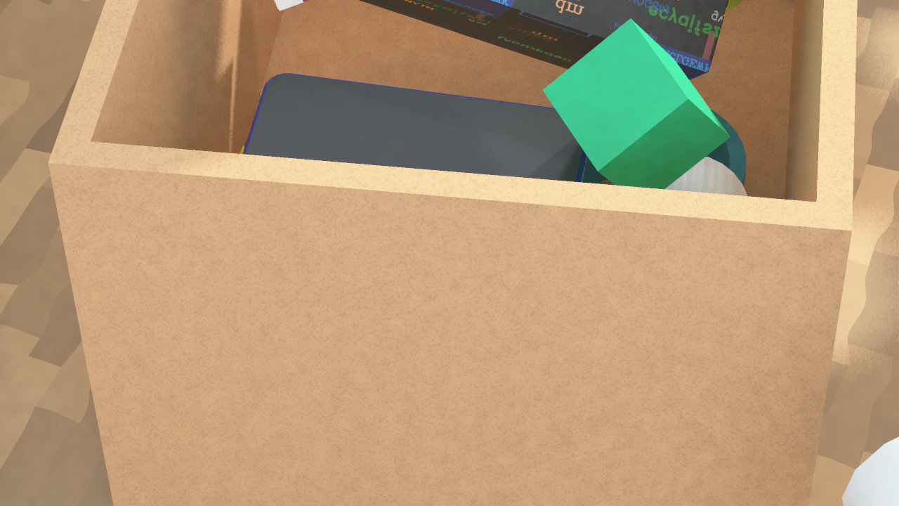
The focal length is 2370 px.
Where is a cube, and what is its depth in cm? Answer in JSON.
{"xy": [635, 111], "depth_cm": 94.5}
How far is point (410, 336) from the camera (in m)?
0.935
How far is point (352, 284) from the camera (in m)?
0.917
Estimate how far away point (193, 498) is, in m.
1.032
